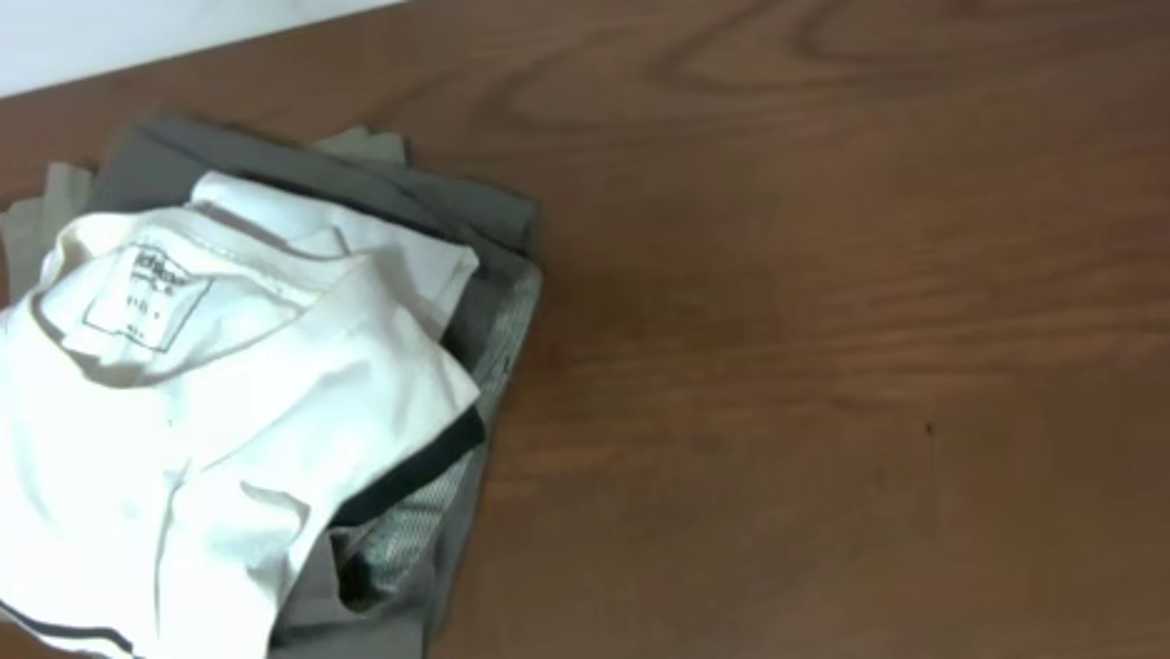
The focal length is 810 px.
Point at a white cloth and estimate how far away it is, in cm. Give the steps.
Location: (208, 380)
Opposite edges: (16, 618), (337, 227)
Span in the image = sqrt((337 - 16)**2 + (618 - 227)**2) = 506 px
True span ~ 21.3 cm
Distance from the camera = focal length * true span / span in the image = 810 * 21.3 / 506 = 34.1 cm
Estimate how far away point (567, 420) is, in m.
0.462
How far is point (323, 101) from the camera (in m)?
0.534
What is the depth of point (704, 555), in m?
0.436
